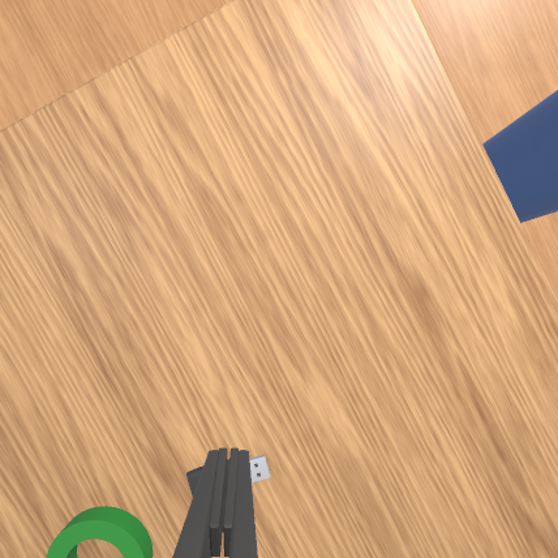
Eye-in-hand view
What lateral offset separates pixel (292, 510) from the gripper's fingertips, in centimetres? Right: 2.7 centimeters.
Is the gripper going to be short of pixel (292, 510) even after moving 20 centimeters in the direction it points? No.
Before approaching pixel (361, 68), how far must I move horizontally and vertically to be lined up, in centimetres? Right: 5.9 centimeters, up: 11.5 centimeters.
